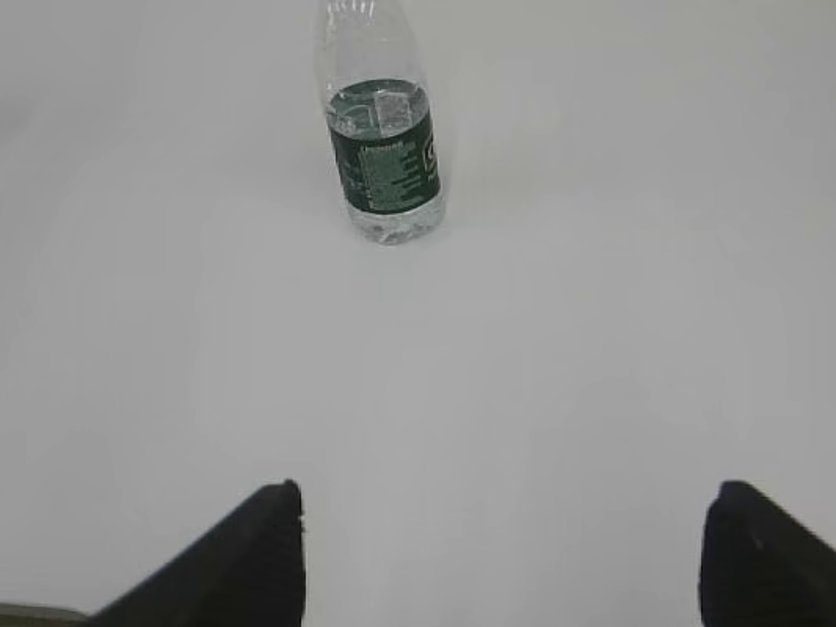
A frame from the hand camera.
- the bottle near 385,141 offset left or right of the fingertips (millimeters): 56 to the left
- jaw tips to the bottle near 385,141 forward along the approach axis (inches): 13.2
